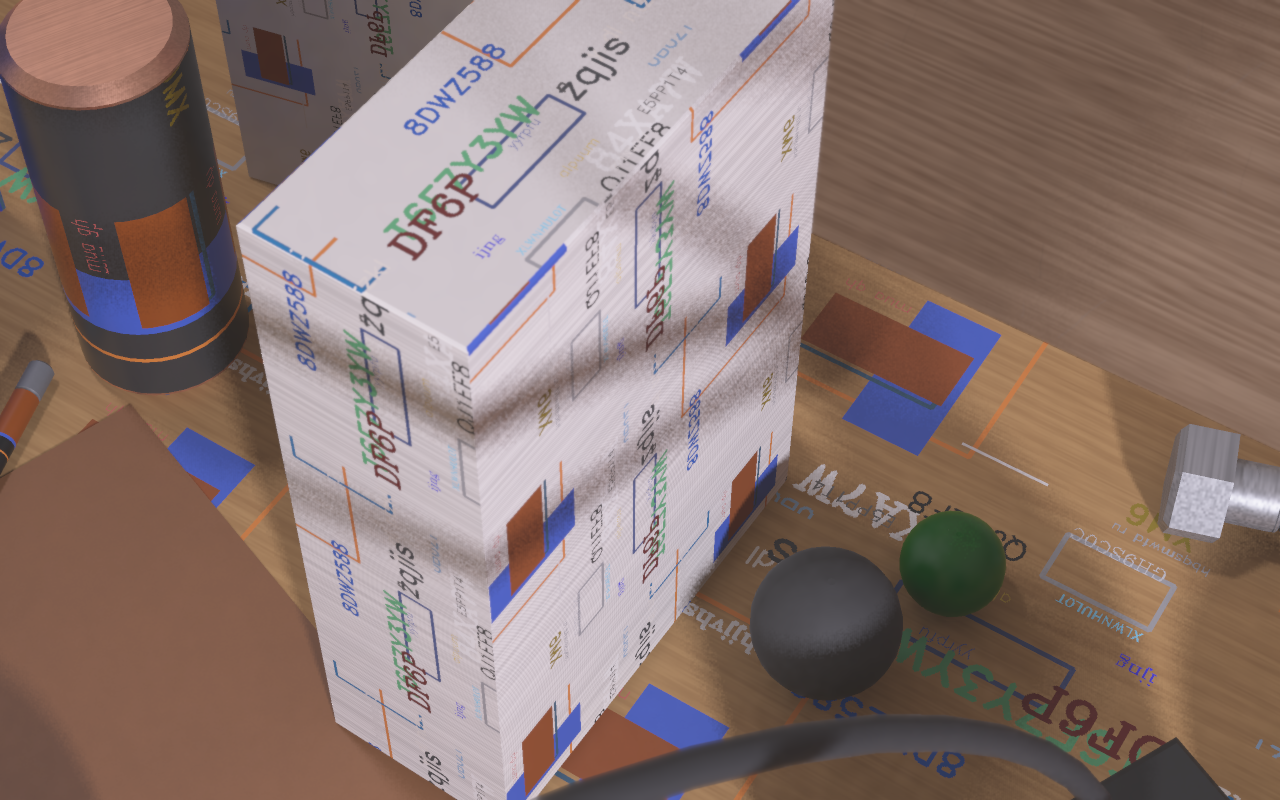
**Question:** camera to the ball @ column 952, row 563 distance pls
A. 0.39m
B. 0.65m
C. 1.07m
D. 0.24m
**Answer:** B. 0.65m

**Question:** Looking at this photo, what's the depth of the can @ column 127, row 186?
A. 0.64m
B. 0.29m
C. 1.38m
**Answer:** A. 0.64m

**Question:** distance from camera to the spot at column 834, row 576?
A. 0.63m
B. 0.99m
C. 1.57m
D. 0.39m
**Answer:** A. 0.63m

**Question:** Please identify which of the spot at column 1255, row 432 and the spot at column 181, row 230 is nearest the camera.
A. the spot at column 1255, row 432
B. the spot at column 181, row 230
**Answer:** B. the spot at column 181, row 230

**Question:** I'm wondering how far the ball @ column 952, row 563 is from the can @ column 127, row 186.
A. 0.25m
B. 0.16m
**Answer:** A. 0.25m

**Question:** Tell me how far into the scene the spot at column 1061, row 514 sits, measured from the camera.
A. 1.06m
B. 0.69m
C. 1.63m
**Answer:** B. 0.69m

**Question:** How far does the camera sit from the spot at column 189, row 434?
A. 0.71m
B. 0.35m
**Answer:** A. 0.71m

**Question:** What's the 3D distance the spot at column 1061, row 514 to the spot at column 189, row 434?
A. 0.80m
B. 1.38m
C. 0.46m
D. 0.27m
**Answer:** D. 0.27m

